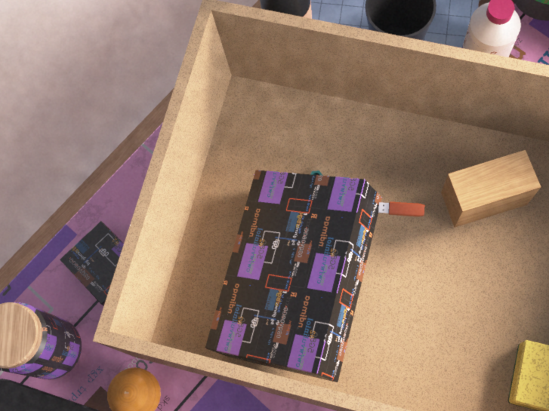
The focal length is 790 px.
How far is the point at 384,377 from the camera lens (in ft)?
3.031

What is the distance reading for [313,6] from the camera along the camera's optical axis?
1.073 m

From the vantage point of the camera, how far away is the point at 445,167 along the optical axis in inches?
38.98

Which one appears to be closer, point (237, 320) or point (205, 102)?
point (237, 320)

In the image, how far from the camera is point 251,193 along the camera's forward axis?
0.946m

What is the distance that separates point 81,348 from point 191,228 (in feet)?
0.649

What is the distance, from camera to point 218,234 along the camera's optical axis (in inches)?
39.00

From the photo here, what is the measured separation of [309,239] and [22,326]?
32.4 cm

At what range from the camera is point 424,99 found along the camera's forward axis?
3.168ft

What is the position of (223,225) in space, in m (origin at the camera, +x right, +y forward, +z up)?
(-0.065, 0.993, -0.026)

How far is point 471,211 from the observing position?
0.912 meters

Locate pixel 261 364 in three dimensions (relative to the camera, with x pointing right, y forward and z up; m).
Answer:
(-0.015, 0.916, -0.185)

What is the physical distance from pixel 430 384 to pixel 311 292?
19.0 centimetres

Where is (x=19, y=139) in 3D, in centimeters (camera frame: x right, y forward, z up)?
(-45.3, 140.5, 11.8)

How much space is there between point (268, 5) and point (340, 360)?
1.357ft

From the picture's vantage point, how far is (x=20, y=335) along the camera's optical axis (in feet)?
2.734

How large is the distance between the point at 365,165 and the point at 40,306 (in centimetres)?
44.5

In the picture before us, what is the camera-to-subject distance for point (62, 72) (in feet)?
4.509

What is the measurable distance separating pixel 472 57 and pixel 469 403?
393 mm
